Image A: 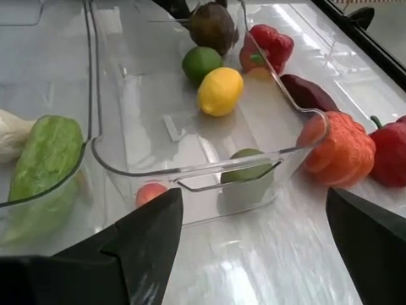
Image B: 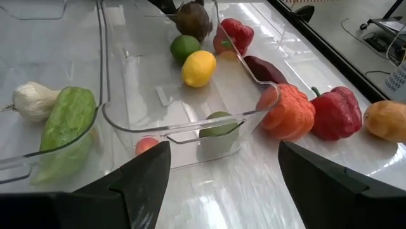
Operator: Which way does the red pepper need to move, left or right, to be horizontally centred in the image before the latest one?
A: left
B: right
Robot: A
